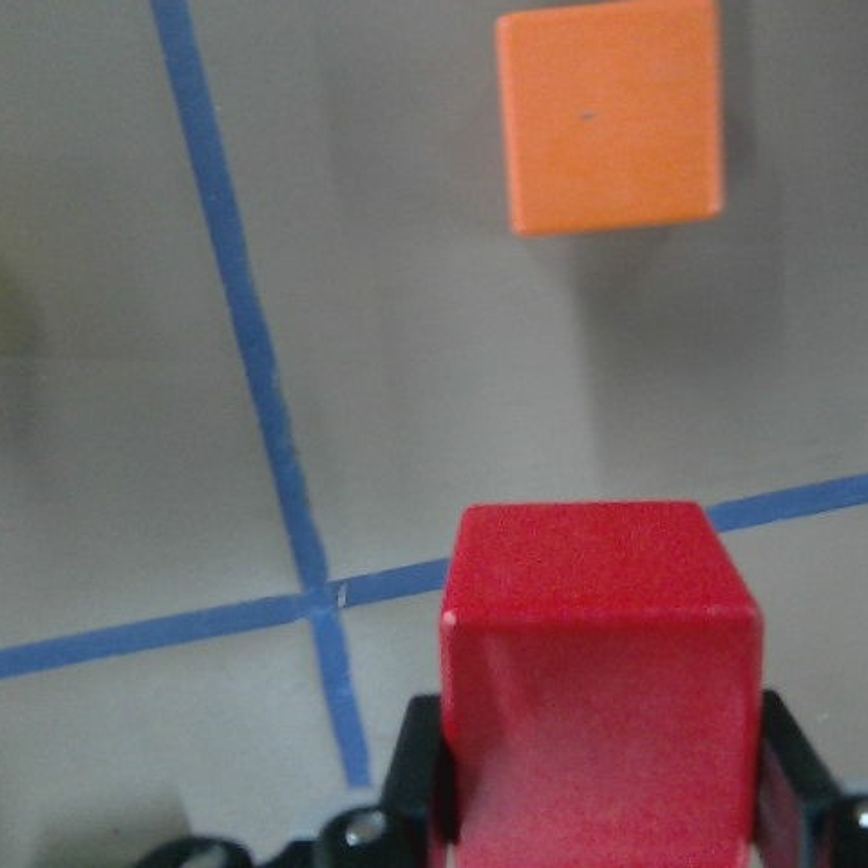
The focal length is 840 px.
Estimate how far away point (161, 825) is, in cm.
28.6
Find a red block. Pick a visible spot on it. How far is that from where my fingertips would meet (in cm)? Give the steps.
Where the fingertips would meet: pixel (591, 736), depth ≈ 16.0 cm
Red block: pixel (604, 632), depth ≈ 12.8 cm
Forward = object depth - fingertip depth = 12.8 - 16.0 = -3.2 cm
Right of the fingertips ≈ 0.0 cm
Down from the fingertips ≈ -2.8 cm
Straight-line distance = √(forward² + right² + down²) = √((-3.2)² + 0.0² + (-2.8)²) = 4.3 cm
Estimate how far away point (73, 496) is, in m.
0.26
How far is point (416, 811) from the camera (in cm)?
11.8
